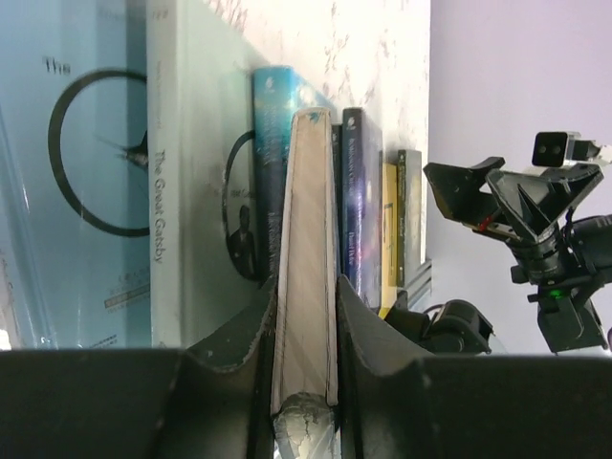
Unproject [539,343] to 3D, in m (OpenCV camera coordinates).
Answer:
(0.476, 0.235, 0.773)

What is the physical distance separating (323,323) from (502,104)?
78.1 cm

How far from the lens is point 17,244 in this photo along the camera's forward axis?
0.536 feet

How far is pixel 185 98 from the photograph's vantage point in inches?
7.26

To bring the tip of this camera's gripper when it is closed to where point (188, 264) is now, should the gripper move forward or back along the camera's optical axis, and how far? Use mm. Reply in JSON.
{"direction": "forward", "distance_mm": 41}

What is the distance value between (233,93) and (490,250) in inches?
28.37

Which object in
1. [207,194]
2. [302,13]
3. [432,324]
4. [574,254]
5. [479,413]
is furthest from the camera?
[432,324]

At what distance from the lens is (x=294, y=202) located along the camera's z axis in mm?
140

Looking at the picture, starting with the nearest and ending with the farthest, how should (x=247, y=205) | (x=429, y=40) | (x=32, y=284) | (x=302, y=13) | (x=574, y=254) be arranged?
(x=32, y=284), (x=247, y=205), (x=302, y=13), (x=574, y=254), (x=429, y=40)

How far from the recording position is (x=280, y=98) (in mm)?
247

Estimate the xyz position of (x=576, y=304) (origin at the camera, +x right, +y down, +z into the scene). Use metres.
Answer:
(0.304, 0.085, 0.425)

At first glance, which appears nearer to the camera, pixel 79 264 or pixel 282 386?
pixel 282 386

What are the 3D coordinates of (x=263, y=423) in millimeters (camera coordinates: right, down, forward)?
(-12, 49, 94)

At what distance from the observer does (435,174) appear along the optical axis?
422 mm

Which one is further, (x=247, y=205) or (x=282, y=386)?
(x=247, y=205)

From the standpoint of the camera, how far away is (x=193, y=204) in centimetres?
19.3

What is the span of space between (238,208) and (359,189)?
12.1 cm

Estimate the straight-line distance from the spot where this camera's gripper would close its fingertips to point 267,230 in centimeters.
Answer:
11.6

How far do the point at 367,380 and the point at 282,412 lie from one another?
4.1 cm

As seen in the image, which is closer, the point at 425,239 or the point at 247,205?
the point at 247,205

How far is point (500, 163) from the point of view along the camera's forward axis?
457 mm

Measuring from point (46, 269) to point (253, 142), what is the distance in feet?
0.466

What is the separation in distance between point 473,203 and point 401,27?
1.114ft

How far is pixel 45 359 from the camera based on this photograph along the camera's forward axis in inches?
1.32

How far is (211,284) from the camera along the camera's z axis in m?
0.210

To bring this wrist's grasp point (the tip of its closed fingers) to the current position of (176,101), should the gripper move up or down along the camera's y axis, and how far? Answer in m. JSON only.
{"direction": "up", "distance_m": 0.081}

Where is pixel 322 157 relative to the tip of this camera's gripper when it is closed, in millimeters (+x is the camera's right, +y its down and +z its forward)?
(6, -49, 7)
